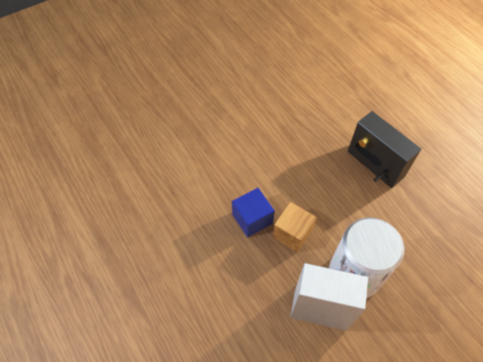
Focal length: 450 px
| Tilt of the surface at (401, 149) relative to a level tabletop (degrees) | 0 |
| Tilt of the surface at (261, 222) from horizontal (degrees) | 89 |
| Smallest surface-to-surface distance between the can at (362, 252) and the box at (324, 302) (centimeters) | 0.5 |
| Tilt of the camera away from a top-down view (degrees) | 31 |
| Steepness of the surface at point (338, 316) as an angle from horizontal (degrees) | 90 |
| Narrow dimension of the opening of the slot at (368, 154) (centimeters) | 2.1 |
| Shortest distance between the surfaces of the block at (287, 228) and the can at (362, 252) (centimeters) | 4.6 |
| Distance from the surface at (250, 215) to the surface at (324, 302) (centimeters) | 17.0 |
